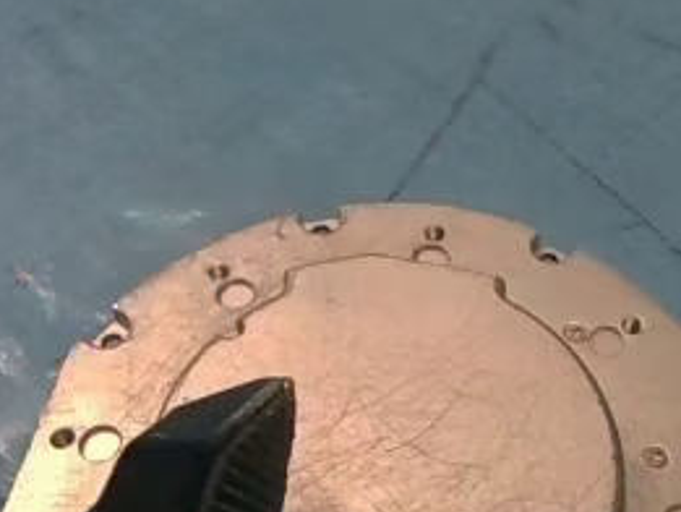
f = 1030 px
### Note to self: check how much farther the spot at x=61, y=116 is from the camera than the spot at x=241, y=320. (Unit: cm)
11.5 cm.

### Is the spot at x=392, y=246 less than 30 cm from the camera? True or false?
True.

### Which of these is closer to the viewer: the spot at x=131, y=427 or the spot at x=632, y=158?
The spot at x=131, y=427.

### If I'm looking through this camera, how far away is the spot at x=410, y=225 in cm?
15.0 cm.

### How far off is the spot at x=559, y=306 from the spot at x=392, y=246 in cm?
2.6 cm.

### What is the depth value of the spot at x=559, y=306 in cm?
13.6 cm.

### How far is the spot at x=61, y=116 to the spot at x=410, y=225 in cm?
13.1 cm.

